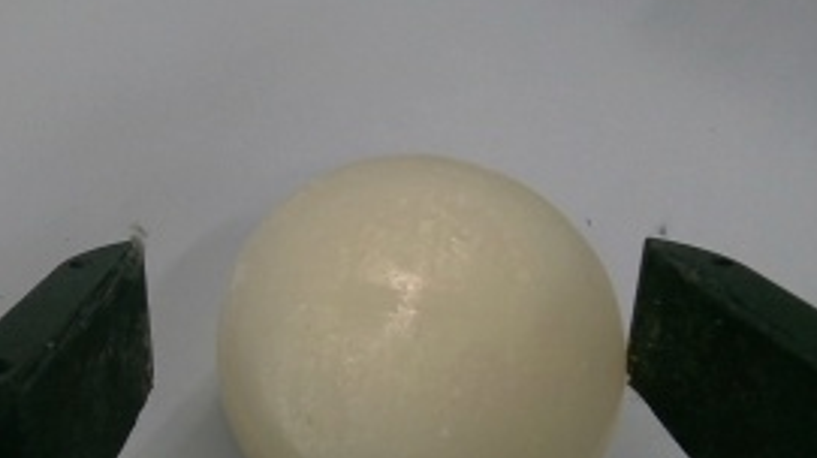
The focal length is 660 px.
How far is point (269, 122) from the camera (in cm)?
16.2
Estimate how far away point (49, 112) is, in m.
0.163
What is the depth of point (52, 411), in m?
0.069
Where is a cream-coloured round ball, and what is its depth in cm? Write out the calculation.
Location: (423, 338)
Edges: (227, 295), (610, 423)
Apparent size = sqrt((610 - 227)**2 + (423 - 295)**2) = 404 px
Physical size ~ 6.3 cm
Distance = focal length * physical size / apparent size = 660 * 6.3 / 404 = 10.3 cm
